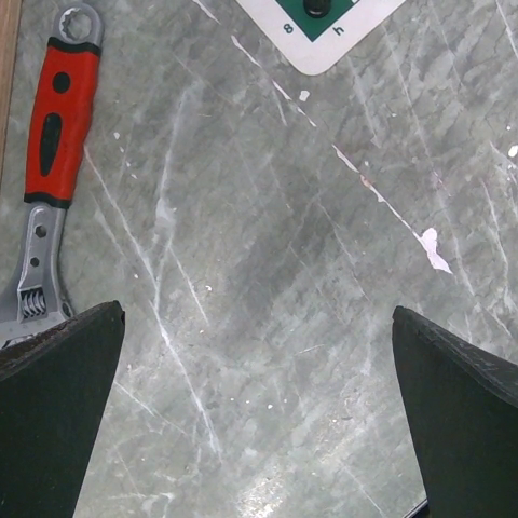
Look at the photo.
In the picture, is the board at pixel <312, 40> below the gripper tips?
No
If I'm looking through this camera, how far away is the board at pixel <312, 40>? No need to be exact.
31 cm
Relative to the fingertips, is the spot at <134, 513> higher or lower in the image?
Lower
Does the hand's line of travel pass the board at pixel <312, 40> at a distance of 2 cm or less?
No
